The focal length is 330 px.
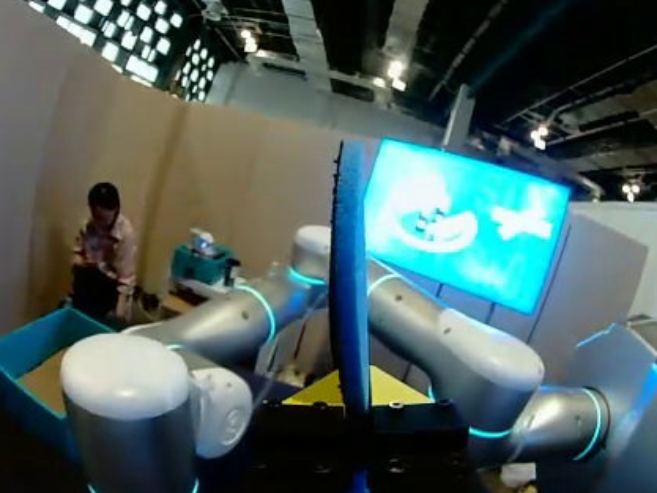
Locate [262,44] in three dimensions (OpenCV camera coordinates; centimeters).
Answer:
(-164.7, -465.4, 664.1)

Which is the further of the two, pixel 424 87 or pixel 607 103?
pixel 424 87

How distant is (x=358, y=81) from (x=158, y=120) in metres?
5.515

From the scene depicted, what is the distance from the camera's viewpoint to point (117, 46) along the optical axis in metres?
4.018

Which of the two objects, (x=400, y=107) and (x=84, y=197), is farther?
(x=400, y=107)

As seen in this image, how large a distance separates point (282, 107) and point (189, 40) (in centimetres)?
274.3

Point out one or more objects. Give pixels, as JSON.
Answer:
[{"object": "insole", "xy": [352, 265]}]

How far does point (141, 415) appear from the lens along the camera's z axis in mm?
157

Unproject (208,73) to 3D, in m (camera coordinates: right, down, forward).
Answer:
(-2.891, -3.999, 6.695)

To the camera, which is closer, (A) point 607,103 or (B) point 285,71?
(A) point 607,103

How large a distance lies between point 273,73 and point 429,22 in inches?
159.29

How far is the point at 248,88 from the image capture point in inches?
284.75

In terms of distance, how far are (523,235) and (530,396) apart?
1335 mm

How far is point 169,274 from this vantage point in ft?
6.378

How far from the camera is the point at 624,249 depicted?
1.762 meters

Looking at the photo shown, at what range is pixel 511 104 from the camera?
5.577m

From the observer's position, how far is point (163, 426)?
0.167 meters

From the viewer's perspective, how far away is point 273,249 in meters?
2.437
